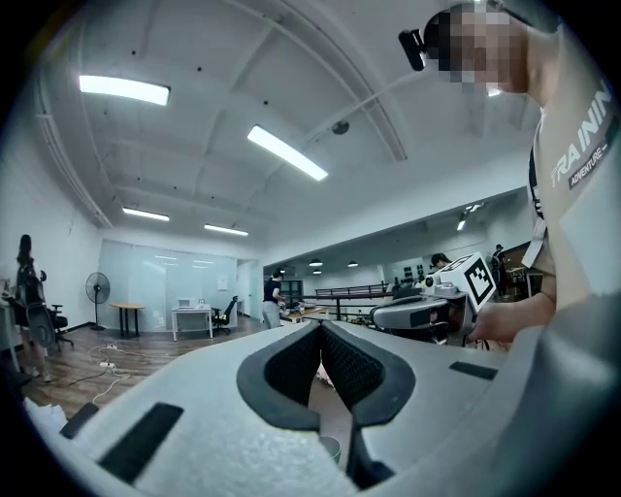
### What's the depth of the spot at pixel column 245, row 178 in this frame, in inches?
Approximately 116.2 inches

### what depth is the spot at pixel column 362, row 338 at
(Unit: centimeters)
Approximately 7.6 centimeters

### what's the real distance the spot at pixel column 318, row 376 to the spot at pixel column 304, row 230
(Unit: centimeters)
Approximately 343.2 centimeters

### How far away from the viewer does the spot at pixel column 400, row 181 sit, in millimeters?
Approximately 2292 millimeters

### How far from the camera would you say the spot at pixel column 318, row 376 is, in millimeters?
Approximately 611 millimeters

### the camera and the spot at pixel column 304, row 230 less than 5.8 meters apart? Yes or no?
Yes

